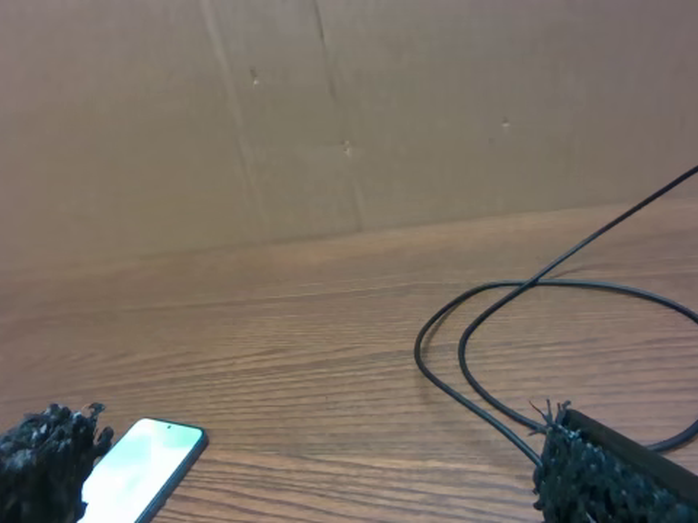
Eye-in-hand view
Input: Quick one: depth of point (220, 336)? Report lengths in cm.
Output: It's about 49.0 cm away.
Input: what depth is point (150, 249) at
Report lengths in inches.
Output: Its depth is about 29.6 in.
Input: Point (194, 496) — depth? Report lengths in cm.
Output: It's 31.4 cm away.
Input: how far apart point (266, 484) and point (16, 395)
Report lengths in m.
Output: It comes to 0.332 m.
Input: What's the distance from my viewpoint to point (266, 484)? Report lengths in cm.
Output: I'd say 31.2 cm.
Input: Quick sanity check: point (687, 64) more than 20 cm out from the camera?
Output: yes
